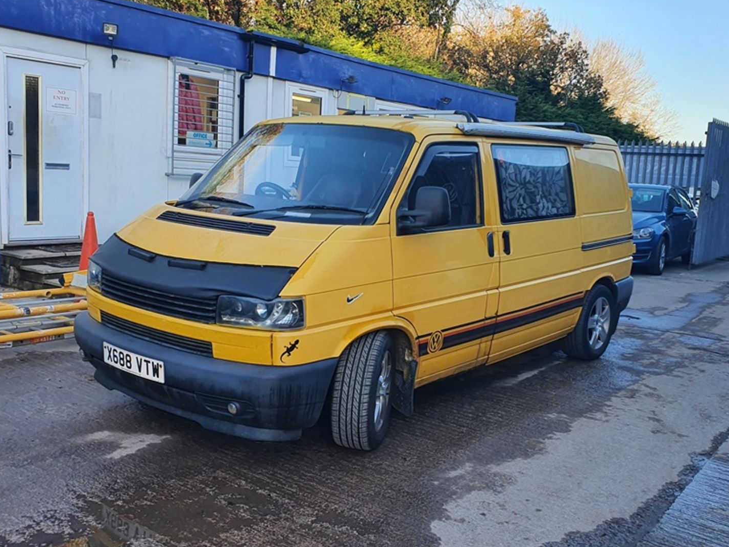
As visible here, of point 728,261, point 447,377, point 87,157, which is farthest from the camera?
point 728,261

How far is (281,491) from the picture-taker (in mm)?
4082

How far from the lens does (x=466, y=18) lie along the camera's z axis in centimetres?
3414

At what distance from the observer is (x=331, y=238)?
427 centimetres

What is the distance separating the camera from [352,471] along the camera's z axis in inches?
173

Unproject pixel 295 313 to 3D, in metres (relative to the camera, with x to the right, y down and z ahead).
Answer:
(-0.37, 0.21, 4.00)

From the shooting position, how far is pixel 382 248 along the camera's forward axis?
14.8 ft

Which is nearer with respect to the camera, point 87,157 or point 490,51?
point 87,157

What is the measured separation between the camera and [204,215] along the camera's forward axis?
15.7ft

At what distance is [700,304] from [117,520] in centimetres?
1000

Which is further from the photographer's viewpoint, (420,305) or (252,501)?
(420,305)

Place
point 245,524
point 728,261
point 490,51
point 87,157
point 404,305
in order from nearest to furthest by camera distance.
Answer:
point 245,524 < point 404,305 < point 87,157 < point 728,261 < point 490,51

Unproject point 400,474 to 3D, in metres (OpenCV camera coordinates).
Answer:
(0.21, 1.17, 4.38)

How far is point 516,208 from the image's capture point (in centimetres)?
578

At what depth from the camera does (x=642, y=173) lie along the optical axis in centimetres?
2125

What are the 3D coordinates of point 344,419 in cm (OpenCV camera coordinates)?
(-12, 85, 439)

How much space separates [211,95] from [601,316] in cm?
650

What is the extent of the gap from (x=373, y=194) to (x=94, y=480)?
7.58 ft

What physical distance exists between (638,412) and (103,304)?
402cm

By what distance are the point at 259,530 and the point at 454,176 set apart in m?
2.74

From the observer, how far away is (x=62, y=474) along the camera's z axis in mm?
4096

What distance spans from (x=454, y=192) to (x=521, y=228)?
835 mm

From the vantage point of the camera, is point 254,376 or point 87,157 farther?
point 87,157
